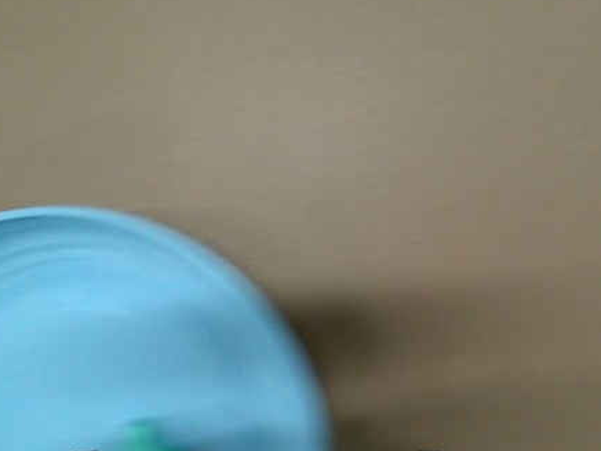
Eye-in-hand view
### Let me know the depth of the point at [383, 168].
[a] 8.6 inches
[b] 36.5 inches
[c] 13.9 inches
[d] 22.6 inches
[a]

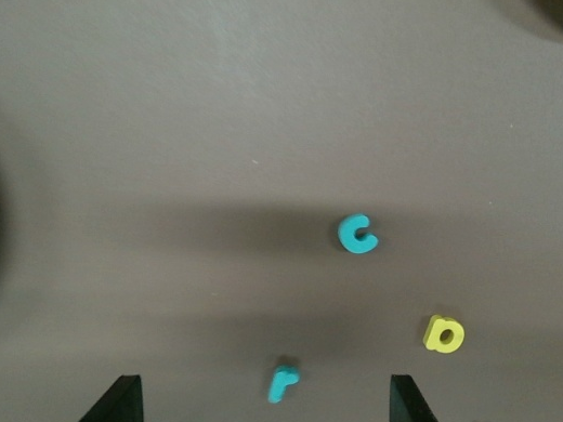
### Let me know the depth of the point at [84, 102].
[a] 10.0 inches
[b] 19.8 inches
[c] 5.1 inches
[a]

